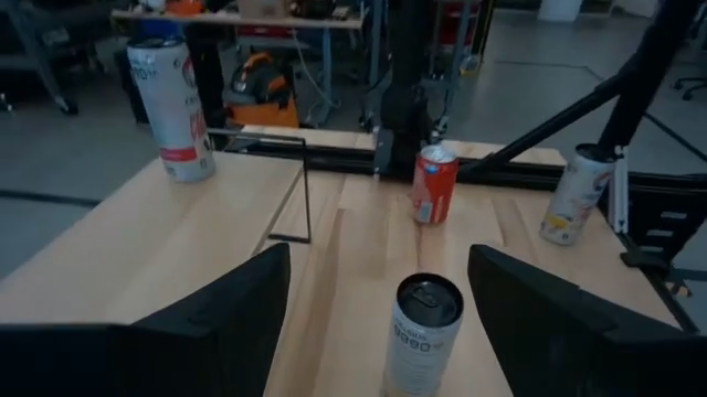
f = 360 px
**Question:** If the slim can at 158,55 tows the black-topped can at 428,307 behind it, which way is the pair heading in the image, right or left?
**Answer:** left

**Question:** After turning the image 90 degrees clockwise, is the black-topped can at 428,307 below or above the slim can at 158,55?
**Answer:** below

